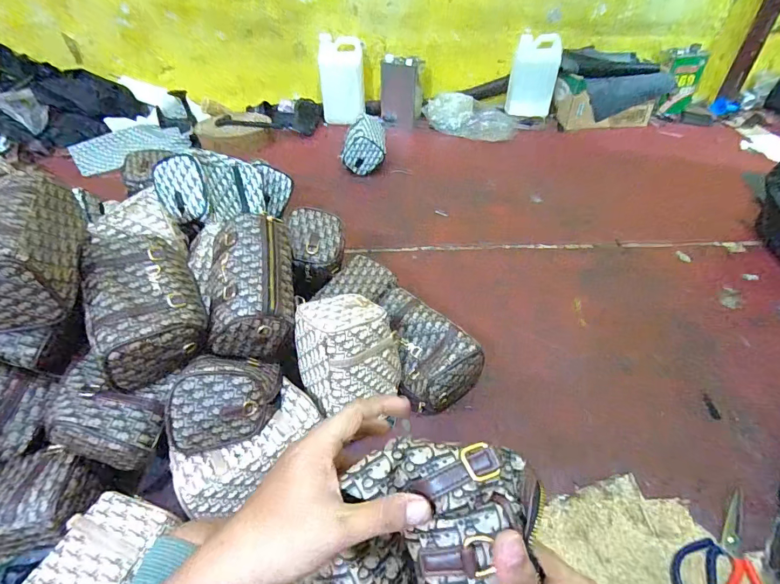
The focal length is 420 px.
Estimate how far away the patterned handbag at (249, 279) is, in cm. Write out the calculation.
Edge pixels: (249, 214), (249, 358)
True size ≈ 24.7 cm
Apparent size = 358 − 214 = 144 px
Distance from the camera = focal length × true size ÷ apparent size = 420 × 24.7 ÷ 144 = 72.0 cm
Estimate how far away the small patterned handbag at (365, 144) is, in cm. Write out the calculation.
Edge pixels: (364, 113), (364, 176)
True size ≈ 22.7 cm
Apparent size = 176 − 113 = 63 px
Distance from the camera = focal length × true size ÷ apparent size = 420 × 22.7 ÷ 63 = 151.3 cm
